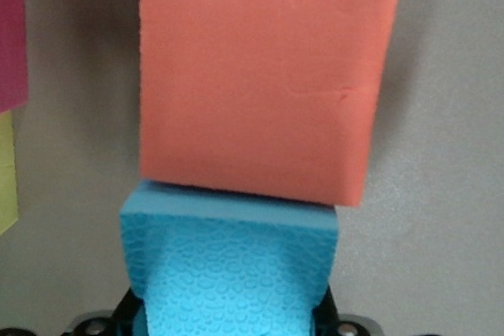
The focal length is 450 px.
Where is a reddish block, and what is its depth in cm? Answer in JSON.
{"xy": [264, 53], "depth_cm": 10.6}
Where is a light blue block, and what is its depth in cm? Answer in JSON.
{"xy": [228, 270], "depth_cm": 12.6}
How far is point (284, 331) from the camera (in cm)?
13.2
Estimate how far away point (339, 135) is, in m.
0.11
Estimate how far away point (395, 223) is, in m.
0.18
